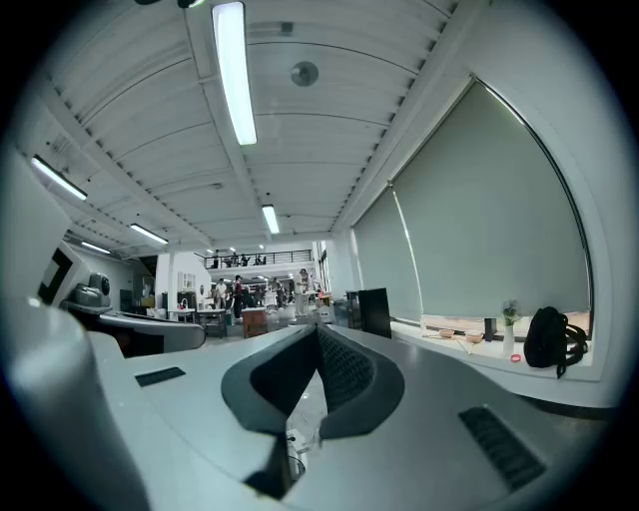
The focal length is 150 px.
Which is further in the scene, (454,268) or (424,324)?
(424,324)

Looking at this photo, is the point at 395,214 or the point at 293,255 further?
the point at 293,255

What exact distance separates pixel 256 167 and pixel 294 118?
87.4 centimetres

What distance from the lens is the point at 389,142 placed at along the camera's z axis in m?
1.506

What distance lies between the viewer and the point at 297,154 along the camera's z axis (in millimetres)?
1765

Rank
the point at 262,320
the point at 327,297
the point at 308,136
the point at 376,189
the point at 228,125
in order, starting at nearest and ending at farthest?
the point at 228,125 < the point at 308,136 < the point at 376,189 < the point at 262,320 < the point at 327,297

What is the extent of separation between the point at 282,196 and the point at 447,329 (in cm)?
311.7

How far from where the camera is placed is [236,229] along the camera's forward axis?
3540mm

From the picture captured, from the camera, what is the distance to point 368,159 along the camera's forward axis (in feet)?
6.488

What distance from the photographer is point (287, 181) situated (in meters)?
2.251

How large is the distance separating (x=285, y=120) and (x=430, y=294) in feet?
8.328

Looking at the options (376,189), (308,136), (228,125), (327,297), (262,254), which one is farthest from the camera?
(262,254)

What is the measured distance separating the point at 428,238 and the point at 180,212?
4201mm

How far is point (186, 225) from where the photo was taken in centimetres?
275.6

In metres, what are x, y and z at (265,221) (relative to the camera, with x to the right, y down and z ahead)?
(-1.167, -0.673, 3.123)

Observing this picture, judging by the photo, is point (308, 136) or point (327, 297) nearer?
point (308, 136)

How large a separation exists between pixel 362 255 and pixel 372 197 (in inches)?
51.00

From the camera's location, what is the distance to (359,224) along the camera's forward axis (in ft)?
10.569

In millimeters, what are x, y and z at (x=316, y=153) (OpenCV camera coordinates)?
(-41, -1313, 1792)

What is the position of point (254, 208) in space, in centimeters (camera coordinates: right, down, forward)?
(-116.6, -79.2, 253.1)

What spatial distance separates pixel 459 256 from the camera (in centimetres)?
112.6

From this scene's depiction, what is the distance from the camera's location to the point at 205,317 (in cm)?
360.3

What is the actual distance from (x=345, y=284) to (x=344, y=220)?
1.667 meters
